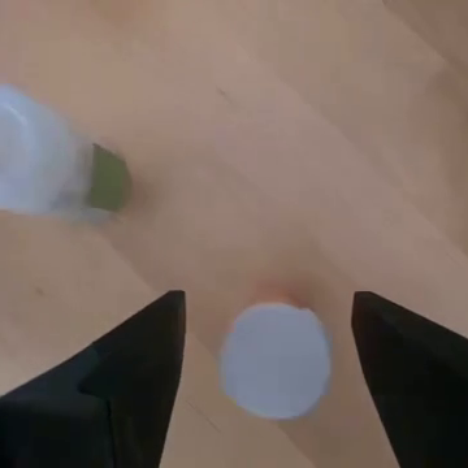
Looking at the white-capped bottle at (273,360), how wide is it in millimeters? Close to 26mm.
